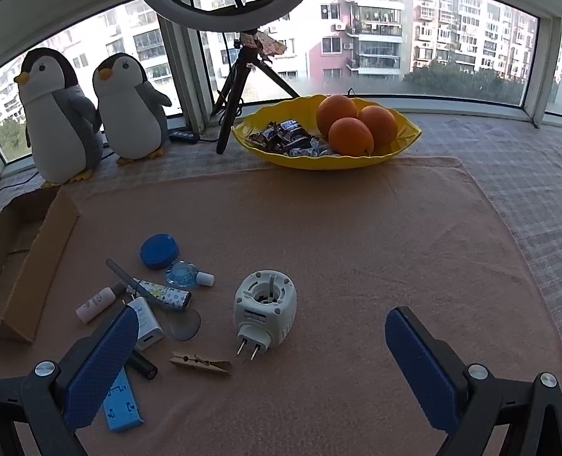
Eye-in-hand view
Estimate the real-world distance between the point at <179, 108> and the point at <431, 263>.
0.566 m
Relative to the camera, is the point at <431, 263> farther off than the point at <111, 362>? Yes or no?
Yes
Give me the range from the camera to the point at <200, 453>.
0.198 m
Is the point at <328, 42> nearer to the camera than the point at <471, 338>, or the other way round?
The point at <471, 338>
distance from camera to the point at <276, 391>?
0.241 m
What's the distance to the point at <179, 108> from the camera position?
0.580 m
